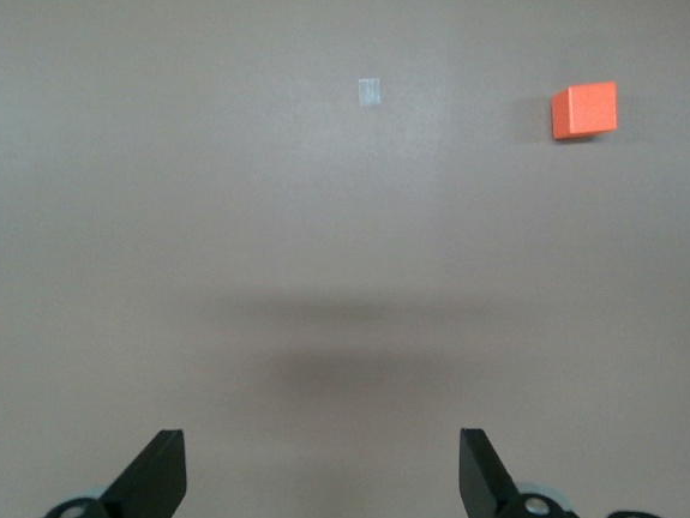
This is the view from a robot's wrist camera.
Q1. Roughly how far is point (x=526, y=440) from the bare table @ (x=207, y=210) in the actual scene? In cm, please. Roughly is fine. Just the number.
A1. 49

Q2. From point (x=27, y=73), how far is point (x=666, y=170)? In cm, please. Roughly is fine. Just the number.
A2. 76

Q3. How far is point (x=666, y=170) from me, looking through this camera? In cm, please. Roughly is fine. Just the number.
A3. 53

